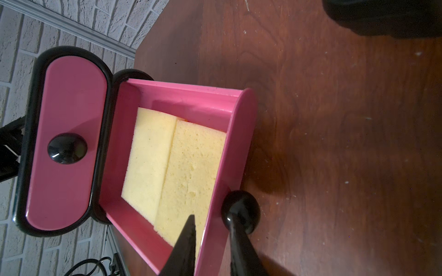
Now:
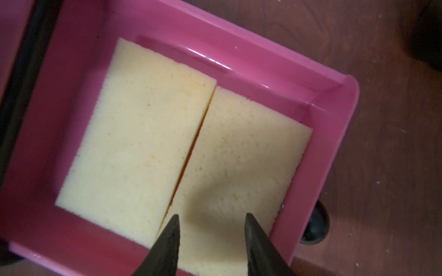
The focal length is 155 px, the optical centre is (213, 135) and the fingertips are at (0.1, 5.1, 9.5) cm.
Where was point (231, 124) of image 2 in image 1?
[186, 142]
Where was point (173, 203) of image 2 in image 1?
[162, 197]
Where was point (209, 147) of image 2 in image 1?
[176, 160]
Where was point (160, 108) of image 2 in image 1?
[153, 140]
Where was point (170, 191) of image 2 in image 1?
[160, 189]
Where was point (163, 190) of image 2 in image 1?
[157, 189]
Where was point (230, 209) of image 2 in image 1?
[190, 202]
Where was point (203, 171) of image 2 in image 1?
[174, 176]
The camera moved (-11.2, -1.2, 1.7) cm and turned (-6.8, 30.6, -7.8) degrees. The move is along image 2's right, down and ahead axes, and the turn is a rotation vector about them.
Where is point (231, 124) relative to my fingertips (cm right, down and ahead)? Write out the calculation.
Match in image 1: (186, 142)
Lens distortion: small
With the camera's turn undone = (186, 142) rotated by (6.8, -30.6, 7.8) degrees = (81, 111)
Disparity in x = 81 - 231 = -150 px
Pixels from centre = 81 - 213 = -132 px
Depth = (focal length · move right - pixels from centre · move ahead) / disparity = (155 · (-11.2) - (-132) · 1.7) / (-150) = (-1736 - (-224.4)) / (-150) = -1511.6 / (-150) = 10.1 cm
Right of the camera = (x - centre x) · depth / focal length = (231 - 213) · 10.1 / 155 = 1.2 cm
Down from the camera = (y - centre y) · depth / focal length = (124 - 135) · 10.1 / 155 = -0.7 cm
Offset = (right, down, depth) - fingertips = (1.2, -0.7, 10.1) - (0.1, 5.1, 9.5) = (1.1, -5.8, 0.6) cm
Between the fingers? no
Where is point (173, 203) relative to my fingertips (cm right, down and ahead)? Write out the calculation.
Match in image 1: (162, 197)
Lens distortion: small
With the camera's turn undone = (162, 197) rotated by (6.8, -30.6, 7.8) degrees = (31, 181)
Disparity in x = 31 - 173 = -142 px
Pixels from centre = 31 - 213 = -182 px
Depth = (focal length · move right - pixels from centre · move ahead) / disparity = (155 · (-11.2) - (-182) · 1.7) / (-142) = (-1736 - (-309.4)) / (-142) = -1426.6 / (-142) = 10.0 cm
Right of the camera ≈ -2.6 cm
Down from the camera ≈ 4.1 cm
Offset = (right, down, depth) - fingertips = (-2.6, 4.1, 10.0) - (0.1, 5.1, 9.5) = (-2.7, -1.0, 0.5) cm
Between the fingers? maybe
